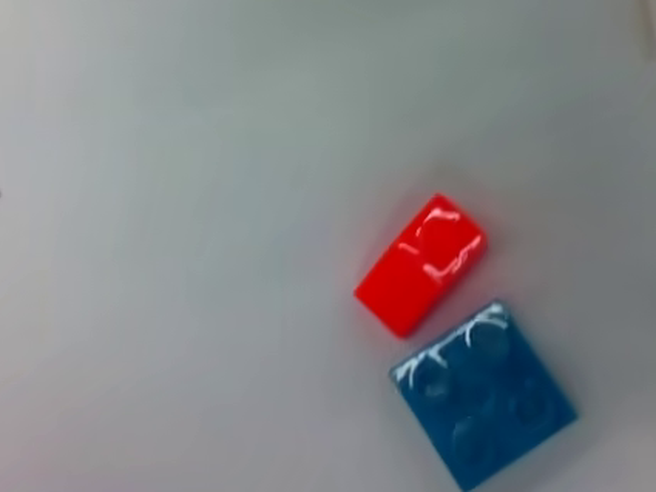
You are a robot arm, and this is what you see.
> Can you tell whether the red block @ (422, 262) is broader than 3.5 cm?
no
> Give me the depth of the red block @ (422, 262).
21.3 cm
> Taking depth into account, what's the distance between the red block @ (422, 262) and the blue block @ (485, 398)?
3.3 cm
